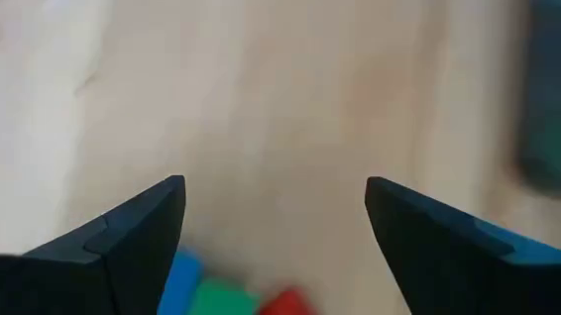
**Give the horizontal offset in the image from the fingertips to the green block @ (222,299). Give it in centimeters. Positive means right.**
-2.2

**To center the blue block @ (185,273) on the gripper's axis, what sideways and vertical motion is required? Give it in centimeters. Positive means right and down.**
[-4.0, 5.9]

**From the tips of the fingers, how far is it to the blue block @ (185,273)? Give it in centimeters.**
7.6

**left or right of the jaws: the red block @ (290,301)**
right

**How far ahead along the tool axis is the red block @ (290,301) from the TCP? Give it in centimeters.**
3.6

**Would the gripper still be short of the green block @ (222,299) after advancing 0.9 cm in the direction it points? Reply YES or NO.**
YES.

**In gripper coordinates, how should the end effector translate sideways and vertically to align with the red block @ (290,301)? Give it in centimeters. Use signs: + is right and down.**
[1.4, 8.6]

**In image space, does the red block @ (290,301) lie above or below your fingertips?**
Below.

